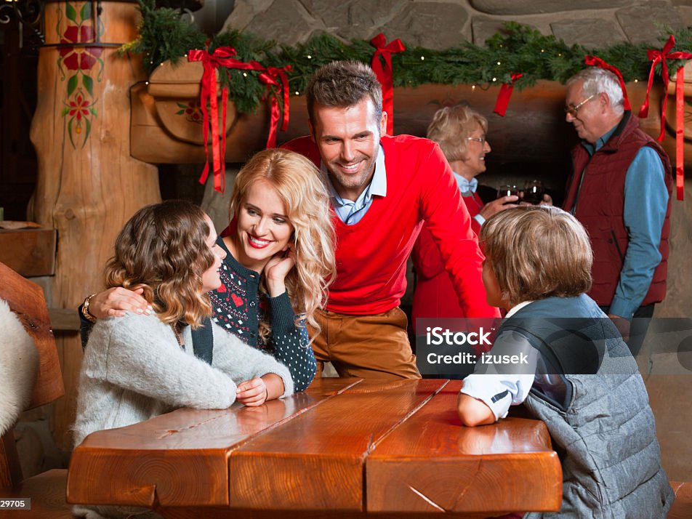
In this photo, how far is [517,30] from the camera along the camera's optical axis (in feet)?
12.3

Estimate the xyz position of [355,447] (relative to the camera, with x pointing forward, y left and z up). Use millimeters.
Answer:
(1282, -14, -284)

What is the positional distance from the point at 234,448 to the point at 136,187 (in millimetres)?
2789

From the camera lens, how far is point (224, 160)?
12.8ft

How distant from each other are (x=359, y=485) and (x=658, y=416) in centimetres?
314

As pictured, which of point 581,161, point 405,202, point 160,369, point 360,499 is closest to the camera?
point 360,499

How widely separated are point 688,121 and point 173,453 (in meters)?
3.08

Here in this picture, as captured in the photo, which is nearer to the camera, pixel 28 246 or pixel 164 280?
pixel 164 280

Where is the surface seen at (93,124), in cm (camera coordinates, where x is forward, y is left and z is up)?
(375, 112, 60)

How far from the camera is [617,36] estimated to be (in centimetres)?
397

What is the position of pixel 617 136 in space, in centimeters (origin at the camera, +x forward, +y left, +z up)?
(338, -108, 49)

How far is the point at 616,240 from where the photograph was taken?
336 cm

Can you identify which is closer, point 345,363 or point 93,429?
point 93,429

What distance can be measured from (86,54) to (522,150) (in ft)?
6.48

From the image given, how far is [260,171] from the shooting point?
7.26 feet

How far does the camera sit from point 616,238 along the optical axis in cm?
336

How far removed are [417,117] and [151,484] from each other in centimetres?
276

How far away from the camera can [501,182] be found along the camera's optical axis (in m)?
4.30

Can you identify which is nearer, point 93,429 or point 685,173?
point 93,429

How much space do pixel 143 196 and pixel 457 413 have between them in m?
2.65

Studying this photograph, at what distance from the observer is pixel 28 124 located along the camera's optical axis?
19.0 ft

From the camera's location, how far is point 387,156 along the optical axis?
262 cm

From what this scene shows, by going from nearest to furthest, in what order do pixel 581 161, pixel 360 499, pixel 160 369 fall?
1. pixel 360 499
2. pixel 160 369
3. pixel 581 161
